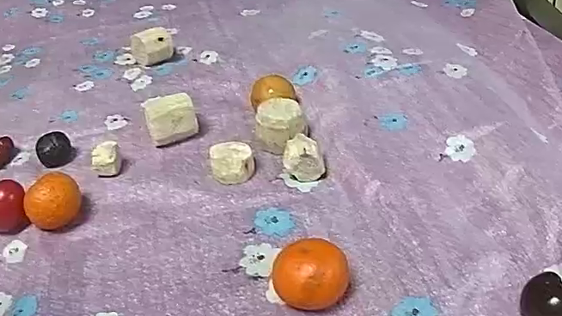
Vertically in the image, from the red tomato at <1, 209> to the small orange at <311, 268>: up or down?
Down
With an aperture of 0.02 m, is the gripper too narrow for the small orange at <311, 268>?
Yep
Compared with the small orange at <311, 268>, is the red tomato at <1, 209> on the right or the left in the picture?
Left
